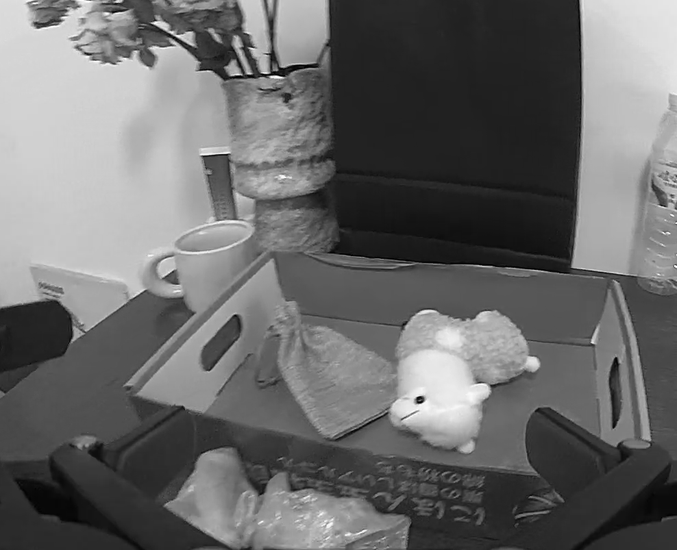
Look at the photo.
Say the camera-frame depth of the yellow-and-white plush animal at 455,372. I'd say 34 cm.
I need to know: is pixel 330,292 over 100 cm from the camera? no
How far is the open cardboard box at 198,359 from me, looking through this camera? I'd estimate 40 cm.
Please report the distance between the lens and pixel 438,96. Roughly 45 cm.
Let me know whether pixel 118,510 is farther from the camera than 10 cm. no
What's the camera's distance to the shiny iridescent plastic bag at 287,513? 25 cm or so.
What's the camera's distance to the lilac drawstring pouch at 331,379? Its depth is about 41 cm.
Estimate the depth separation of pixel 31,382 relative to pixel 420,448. 12 cm more distance.
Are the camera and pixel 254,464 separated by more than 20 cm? yes
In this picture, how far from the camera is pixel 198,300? Around 55 cm.
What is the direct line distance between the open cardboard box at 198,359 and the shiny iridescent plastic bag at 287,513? Roughly 18 cm.
